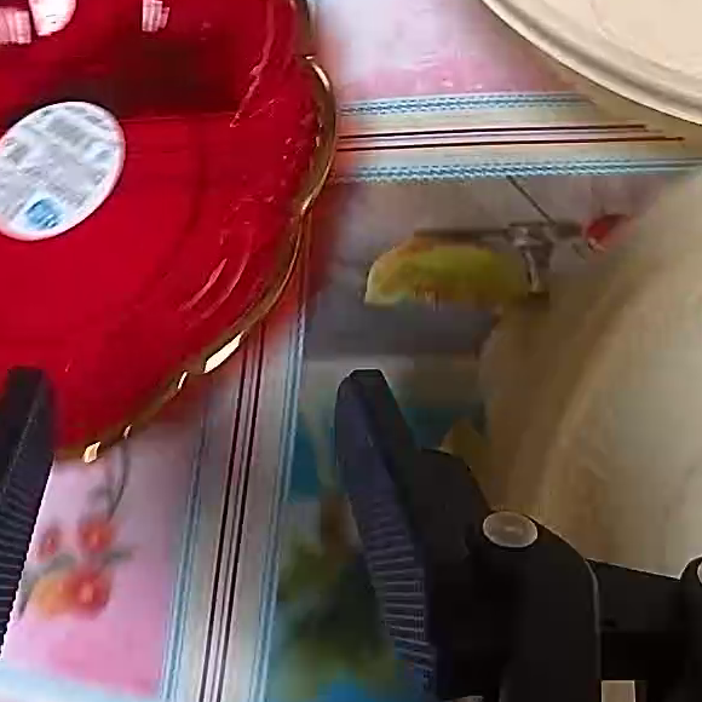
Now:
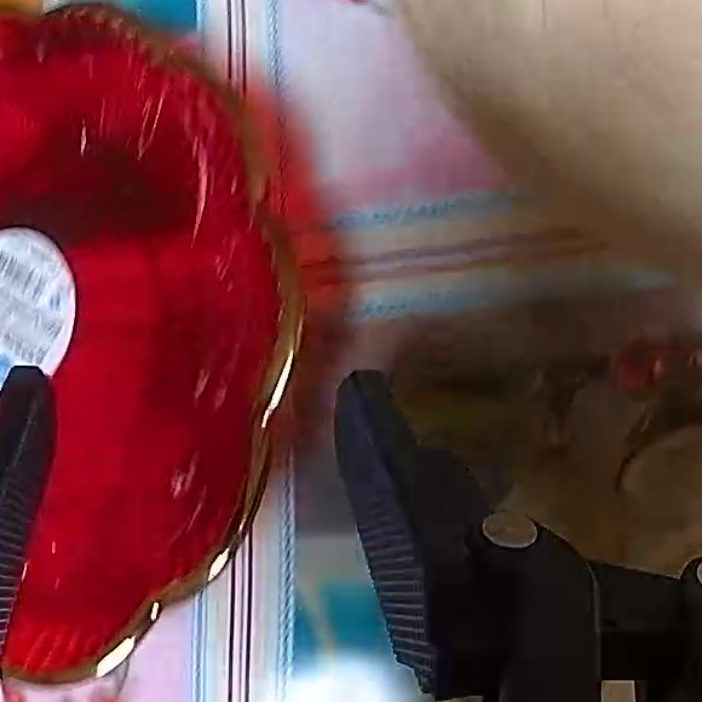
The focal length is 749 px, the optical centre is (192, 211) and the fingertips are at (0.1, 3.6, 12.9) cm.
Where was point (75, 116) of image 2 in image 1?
[153, 1]
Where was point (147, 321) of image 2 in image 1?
[186, 173]
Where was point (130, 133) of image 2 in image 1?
[199, 18]
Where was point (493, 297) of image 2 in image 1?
[487, 170]
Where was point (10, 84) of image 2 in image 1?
out of view
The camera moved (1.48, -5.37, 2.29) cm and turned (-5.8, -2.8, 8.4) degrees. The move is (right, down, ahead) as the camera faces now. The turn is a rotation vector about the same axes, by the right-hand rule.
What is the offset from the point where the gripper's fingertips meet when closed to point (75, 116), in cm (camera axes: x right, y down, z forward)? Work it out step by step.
Match in image 1: (153, 1)
Lens distortion: small
With the camera's turn undone = (153, 1) rotated by (5.8, 2.8, -8.4) degrees = (152, -77)
Disparity in y = -77 - 116 = -193 px
Pixels from centre = -77 - 211 = -288 px
Depth = (focal length * move down - pixels from centre * move ahead) / disparity = (749 * (-5.37) - (-288) * 2.29) / (-193) = (-4022.13 - (-659.52)) / (-193) = -3362.61 / (-193) = 17.4 cm
Right of the camera = (x - centre x) * depth / focal length = (75 - 192) * 17.4 / 749 = -2.7 cm
Down from the camera = (y - centre y) * depth / focal length = (116 - 211) * 17.4 / 749 = -2.2 cm
Offset = (right, down, depth) - fingertips = (-2.7, -2.2, 17.4) - (0.1, 3.6, 12.9) = (-2.8, -5.8, 4.5) cm
Would the fingertips close on that exact spot? no
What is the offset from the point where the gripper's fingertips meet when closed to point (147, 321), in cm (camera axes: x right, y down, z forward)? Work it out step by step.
Match in image 1: (186, 173)
Lens distortion: small
With the camera's turn undone = (186, 173) rotated by (5.8, 2.8, -8.4) degrees = (212, 95)
Disparity in y = 95 - 321 = -226 px
Pixels from centre = 95 - 211 = -116 px
Depth = (focal length * move down - pixels from centre * move ahead) / disparity = (749 * (-5.37) - (-116) * 2.29) / (-226) = (-4022.13 - (-265.64)) / (-226) = -3756.49 / (-226) = 16.6 cm
Right of the camera = (x - centre x) * depth / focal length = (147 - 192) * 16.6 / 749 = -1.0 cm
Down from the camera = (y - centre y) * depth / focal length = (321 - 211) * 16.6 / 749 = 2.4 cm
Offset = (right, down, depth) - fingertips = (-1.0, 2.4, 16.6) - (0.1, 3.6, 12.9) = (-1.1, -1.2, 3.7) cm
Would the fingertips close on that exact spot? no
